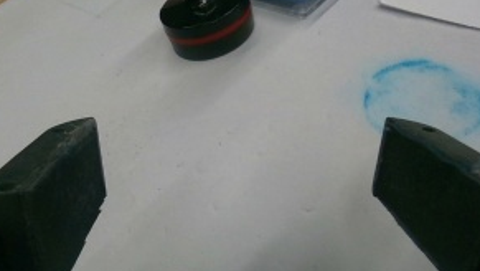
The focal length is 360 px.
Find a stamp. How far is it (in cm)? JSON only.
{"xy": [207, 19], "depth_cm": 19.1}
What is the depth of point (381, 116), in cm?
15.0
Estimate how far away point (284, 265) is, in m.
0.12
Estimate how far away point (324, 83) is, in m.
0.17
